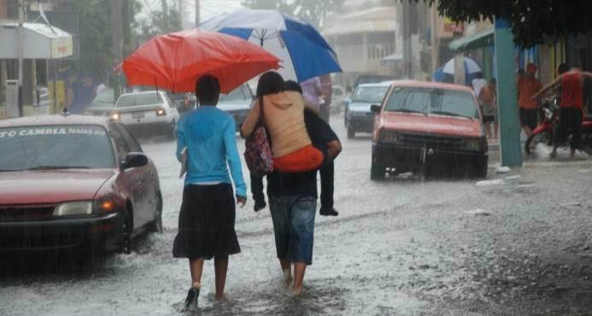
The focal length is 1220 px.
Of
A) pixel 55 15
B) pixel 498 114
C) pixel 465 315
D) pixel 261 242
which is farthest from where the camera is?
pixel 55 15

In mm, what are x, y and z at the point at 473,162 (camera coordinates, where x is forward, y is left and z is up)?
(19031, -2768, -73)

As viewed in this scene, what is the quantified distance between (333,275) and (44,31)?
1381 inches

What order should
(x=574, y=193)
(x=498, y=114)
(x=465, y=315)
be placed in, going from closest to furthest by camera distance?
1. (x=465, y=315)
2. (x=574, y=193)
3. (x=498, y=114)

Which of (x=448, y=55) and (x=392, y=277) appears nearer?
(x=392, y=277)

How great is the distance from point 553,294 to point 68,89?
167 feet

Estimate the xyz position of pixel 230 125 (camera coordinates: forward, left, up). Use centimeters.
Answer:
(898, 48, 24)

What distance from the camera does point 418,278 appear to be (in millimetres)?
9938

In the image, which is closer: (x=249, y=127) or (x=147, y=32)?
(x=249, y=127)

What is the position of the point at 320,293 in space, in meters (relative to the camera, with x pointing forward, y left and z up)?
(9.41, -0.19, -1.04)

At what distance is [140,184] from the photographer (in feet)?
39.4

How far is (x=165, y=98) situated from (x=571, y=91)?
18.2m

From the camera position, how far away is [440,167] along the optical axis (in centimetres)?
1928

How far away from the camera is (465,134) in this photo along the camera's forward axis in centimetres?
1908

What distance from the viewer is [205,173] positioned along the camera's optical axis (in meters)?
8.97

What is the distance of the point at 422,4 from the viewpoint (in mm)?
51312

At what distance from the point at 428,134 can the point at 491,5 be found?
786cm

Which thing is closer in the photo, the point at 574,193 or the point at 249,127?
the point at 249,127

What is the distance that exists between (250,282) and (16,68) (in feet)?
127

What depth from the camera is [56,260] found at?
11.0m

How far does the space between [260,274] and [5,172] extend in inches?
106

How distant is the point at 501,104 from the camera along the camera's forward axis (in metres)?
20.5

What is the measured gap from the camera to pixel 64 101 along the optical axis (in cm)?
5222
